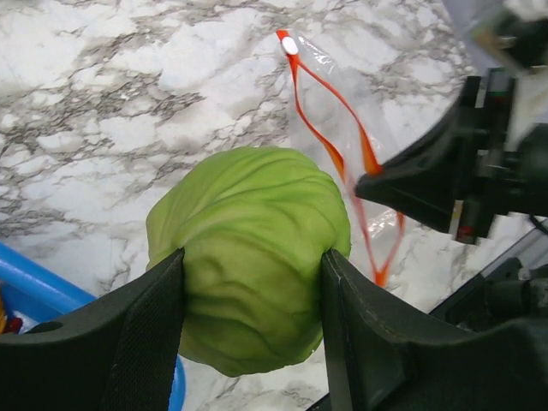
1. Does the camera see the spot at pixel (92, 390) from a shorter distance than the spot at pixel (542, 211)? Write 1 for yes and 0 for no.
1
2. Does the camera see the spot at pixel (169, 297) from a shorter distance than the spot at pixel (62, 328)? Write 1 for yes and 0 for no.
0
3. Does the camera see the spot at pixel (213, 158) from a shorter distance than the spot at pixel (334, 125)? Write 1 for yes and 0 for no.
1
4. Compute the depth of the spot at pixel (310, 377) in camera coordinates. Round it. Write numbers in words.
Forty-two centimetres.
5. How distant is the spot at pixel (334, 125) from the spot at pixel (213, 158)? Round it. Write numbers in words.
Thirty-nine centimetres.
